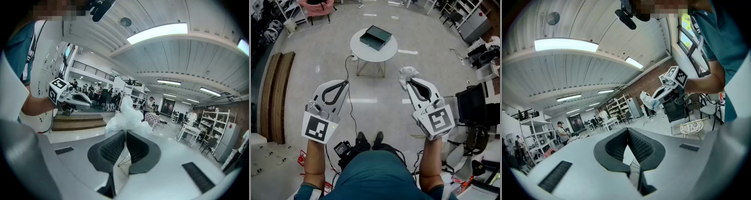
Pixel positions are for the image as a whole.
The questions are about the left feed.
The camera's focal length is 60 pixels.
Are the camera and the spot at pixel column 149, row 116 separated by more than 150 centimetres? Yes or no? Yes.
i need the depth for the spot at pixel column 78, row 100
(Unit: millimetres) 187 millimetres.
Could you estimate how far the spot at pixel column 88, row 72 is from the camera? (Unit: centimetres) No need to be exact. 647 centimetres.
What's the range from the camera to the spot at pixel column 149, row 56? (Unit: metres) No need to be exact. 1.88 metres.
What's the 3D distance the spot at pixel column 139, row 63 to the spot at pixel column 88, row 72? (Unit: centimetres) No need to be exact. 698 centimetres.
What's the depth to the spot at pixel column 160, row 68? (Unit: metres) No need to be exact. 2.40 metres.
